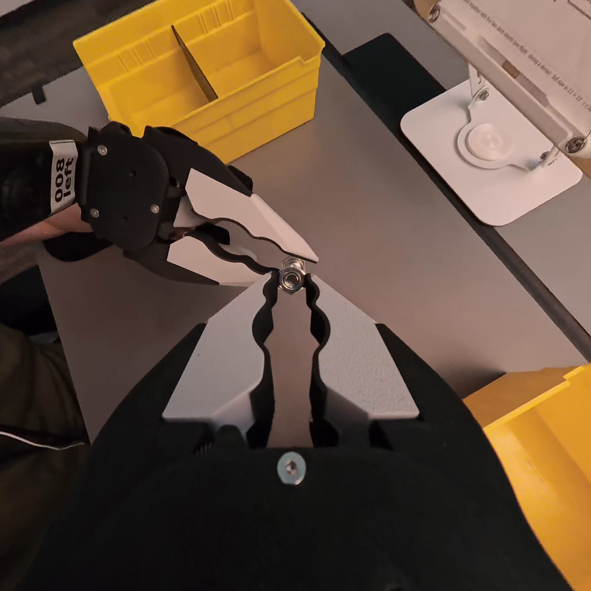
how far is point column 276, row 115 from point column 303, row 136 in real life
That's roughly 2.2 inches.
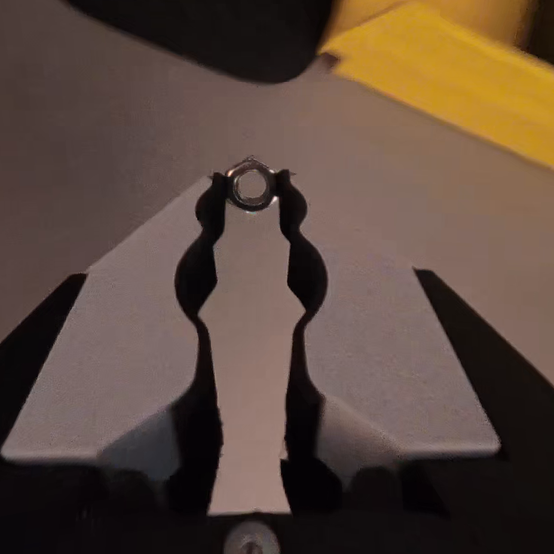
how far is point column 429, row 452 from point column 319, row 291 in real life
That's roughly 1.4 inches.
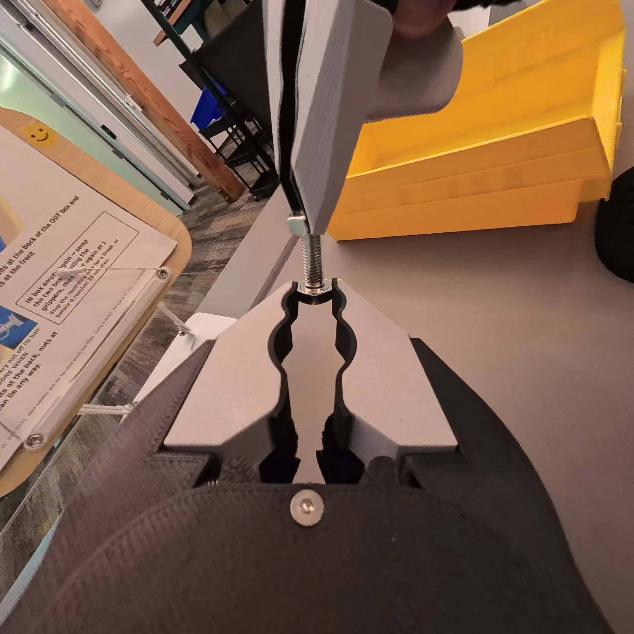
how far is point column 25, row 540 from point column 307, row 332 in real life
That's roughly 104.2 inches.
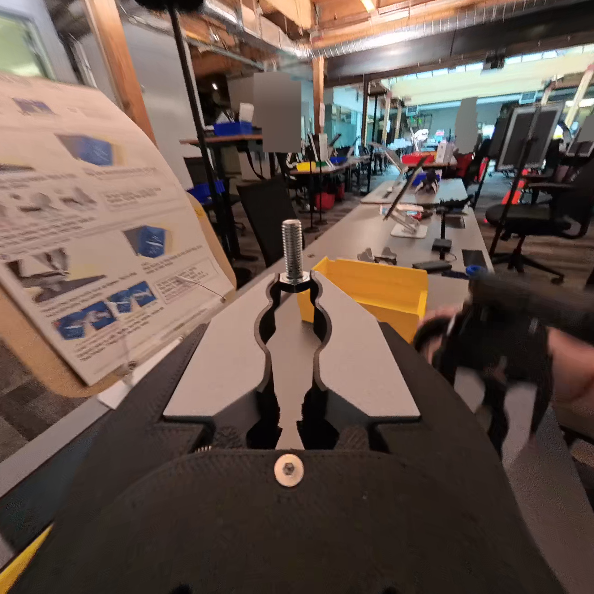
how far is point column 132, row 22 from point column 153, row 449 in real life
That's roughly 234.8 inches.
